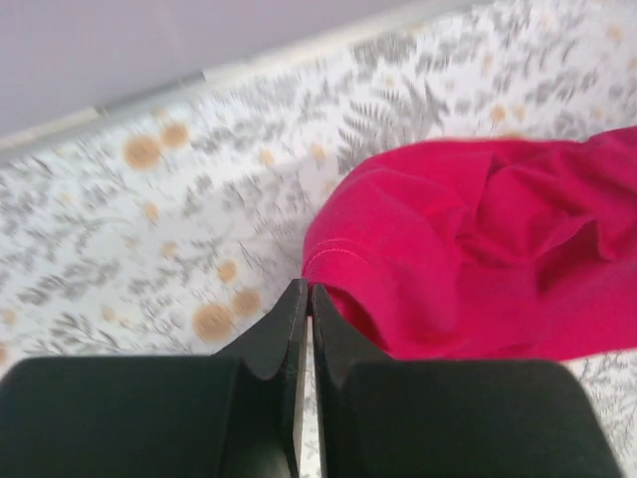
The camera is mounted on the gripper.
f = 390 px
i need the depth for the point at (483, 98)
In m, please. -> 0.466 m
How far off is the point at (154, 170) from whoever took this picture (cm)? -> 42.8 cm
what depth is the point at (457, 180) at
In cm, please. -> 35.6 cm
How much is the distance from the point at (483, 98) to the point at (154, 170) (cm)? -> 39.3 cm
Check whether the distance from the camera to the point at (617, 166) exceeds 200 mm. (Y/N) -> Y
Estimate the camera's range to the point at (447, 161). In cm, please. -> 36.3 cm
